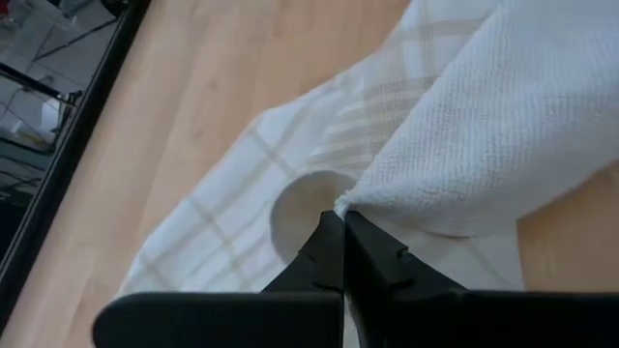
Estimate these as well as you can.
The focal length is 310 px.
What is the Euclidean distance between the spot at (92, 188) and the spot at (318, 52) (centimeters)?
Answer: 27.7 cm
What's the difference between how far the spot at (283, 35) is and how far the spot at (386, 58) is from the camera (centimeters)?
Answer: 8.1 cm
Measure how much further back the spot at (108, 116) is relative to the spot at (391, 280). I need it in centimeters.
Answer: 31.7 cm
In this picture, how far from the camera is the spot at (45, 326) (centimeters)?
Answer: 27.4 cm
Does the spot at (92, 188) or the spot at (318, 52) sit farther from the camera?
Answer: The spot at (92, 188)
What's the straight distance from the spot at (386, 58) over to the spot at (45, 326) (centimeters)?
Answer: 35.6 cm
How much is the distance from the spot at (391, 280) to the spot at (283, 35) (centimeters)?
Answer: 25.5 cm
